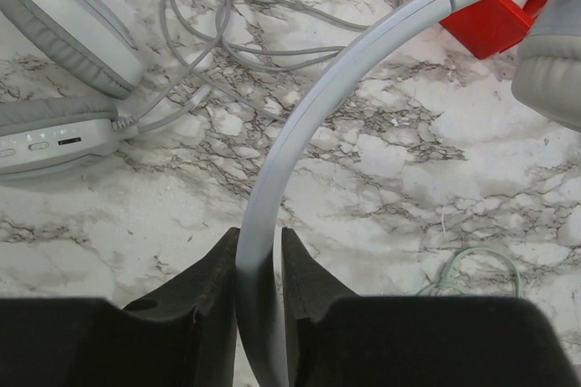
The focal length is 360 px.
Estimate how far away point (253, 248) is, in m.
0.11
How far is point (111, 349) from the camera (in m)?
0.04
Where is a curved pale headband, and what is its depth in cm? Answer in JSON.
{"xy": [339, 74], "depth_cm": 10.0}
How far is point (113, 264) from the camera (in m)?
0.34
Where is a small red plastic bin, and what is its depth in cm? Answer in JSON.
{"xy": [489, 25], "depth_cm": 35.8}
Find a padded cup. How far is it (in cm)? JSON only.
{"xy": [0, 120], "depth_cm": 24.1}
